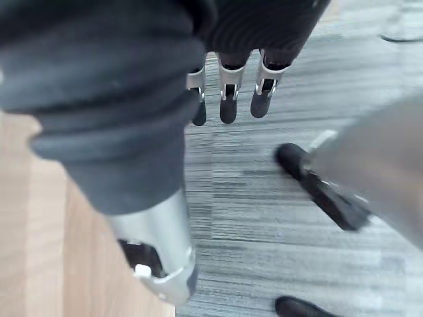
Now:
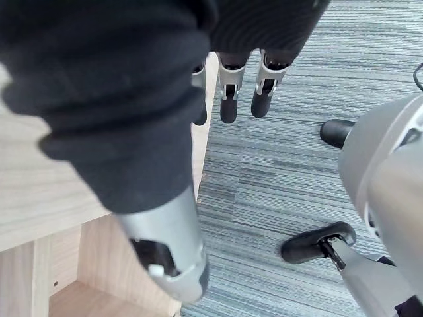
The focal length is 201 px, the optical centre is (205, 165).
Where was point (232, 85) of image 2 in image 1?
on the gripper
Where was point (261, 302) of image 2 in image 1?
out of view
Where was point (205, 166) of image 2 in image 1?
hidden
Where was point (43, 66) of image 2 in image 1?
on the gripper
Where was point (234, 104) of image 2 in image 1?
on the gripper
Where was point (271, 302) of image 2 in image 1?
out of view
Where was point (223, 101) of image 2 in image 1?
on the gripper
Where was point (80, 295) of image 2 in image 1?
out of view
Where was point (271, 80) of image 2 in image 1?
on the gripper
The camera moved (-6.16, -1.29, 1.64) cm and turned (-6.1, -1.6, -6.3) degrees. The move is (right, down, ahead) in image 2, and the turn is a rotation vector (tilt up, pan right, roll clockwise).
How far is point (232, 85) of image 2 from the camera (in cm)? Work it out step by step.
Same point in image 1: it moves with the camera, so can't triangulate
Depth by eye ≈ 14.6 cm
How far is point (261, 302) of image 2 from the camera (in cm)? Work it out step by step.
Same point in image 1: out of view, so can't triangulate
Depth by eye ≈ 58.5 cm
